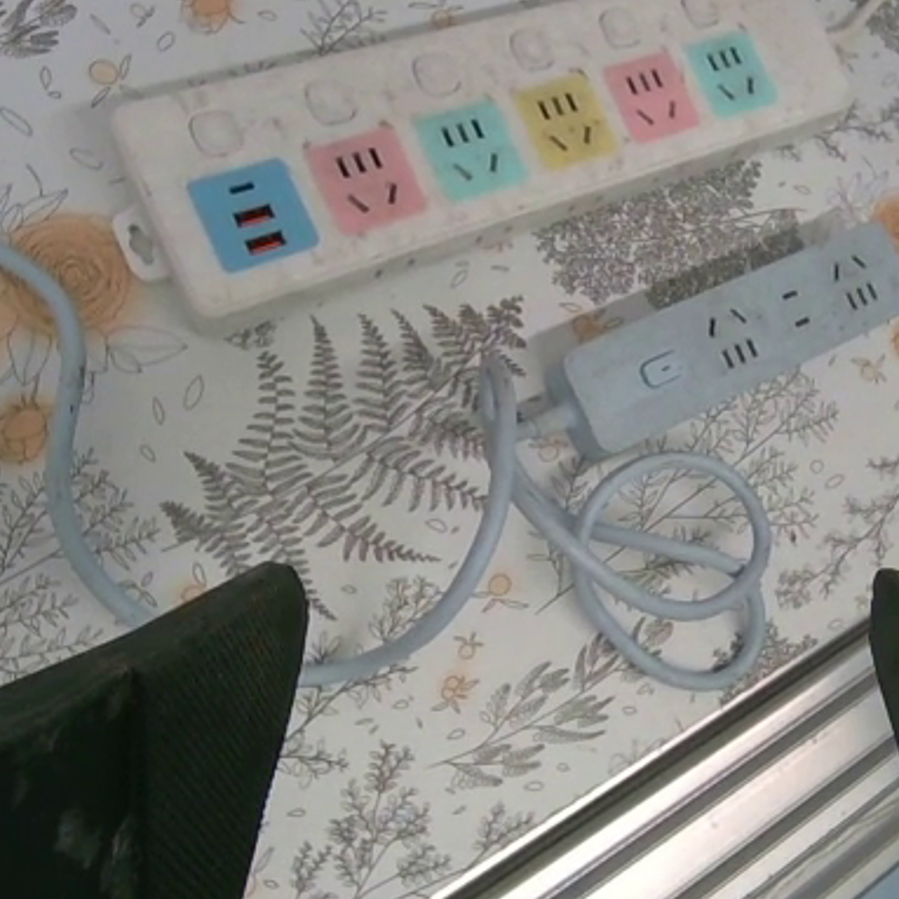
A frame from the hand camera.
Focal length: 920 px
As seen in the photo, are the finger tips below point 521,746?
No.
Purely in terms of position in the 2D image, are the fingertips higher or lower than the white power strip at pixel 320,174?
The fingertips are lower in the 2D image.
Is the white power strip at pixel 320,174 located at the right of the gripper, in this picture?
No.
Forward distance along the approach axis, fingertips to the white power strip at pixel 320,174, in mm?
204 mm from the fingertips.
